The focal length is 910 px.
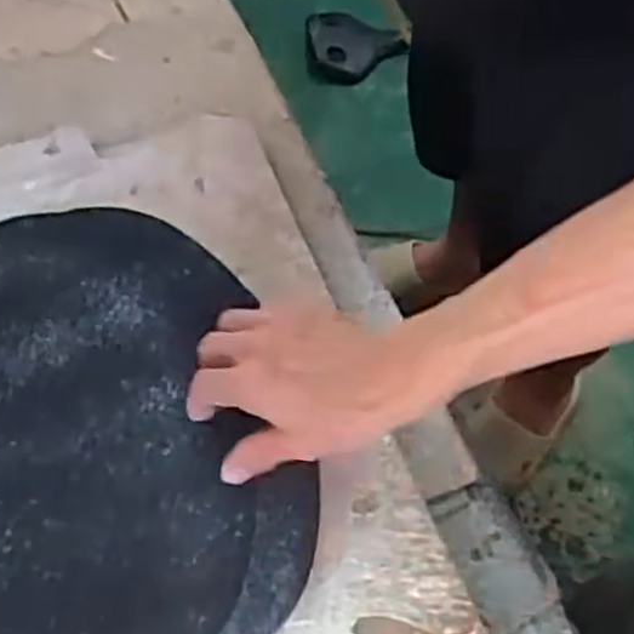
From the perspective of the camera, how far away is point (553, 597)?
61.0 cm

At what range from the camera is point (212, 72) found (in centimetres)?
78.3

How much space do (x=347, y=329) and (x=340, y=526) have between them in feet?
0.449

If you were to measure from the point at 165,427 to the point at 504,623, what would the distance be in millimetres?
260

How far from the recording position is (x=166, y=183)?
0.705m

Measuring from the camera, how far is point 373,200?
167.0cm

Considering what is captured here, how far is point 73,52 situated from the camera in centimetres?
78.5

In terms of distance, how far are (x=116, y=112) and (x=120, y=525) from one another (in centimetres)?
35.4

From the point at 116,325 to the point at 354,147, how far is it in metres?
1.150

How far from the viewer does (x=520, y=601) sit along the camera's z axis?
60.7 cm

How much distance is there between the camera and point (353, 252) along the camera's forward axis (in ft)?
2.336

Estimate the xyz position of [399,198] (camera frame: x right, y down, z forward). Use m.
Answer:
(0.148, -0.215, 1.670)

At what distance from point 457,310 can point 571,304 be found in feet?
0.197

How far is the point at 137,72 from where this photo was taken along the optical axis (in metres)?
0.769

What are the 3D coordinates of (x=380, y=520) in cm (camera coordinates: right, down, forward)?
(4.0, 13.3, 58.8)

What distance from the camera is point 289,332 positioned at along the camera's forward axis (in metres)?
0.541

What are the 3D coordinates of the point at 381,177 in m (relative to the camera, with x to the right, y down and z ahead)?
(0.117, -0.256, 1.692)
